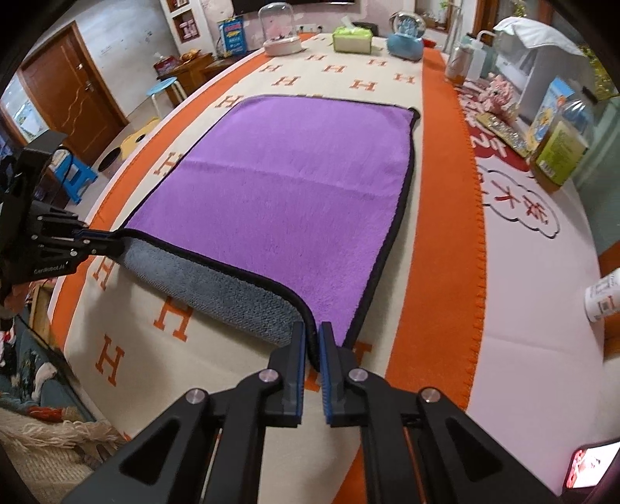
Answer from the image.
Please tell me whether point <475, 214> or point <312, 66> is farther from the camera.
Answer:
Probably point <312, 66>.
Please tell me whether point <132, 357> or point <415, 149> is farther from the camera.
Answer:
Probably point <415, 149>.
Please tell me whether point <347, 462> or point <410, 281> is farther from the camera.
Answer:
Probably point <410, 281>.
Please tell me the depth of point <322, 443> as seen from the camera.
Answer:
About 5.5 inches from the camera.
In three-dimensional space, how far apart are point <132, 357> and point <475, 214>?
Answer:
Around 15.1 inches.
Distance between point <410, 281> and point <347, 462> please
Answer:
Looks like 6.1 inches.
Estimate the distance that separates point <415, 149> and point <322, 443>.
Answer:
Roughly 12.5 inches.
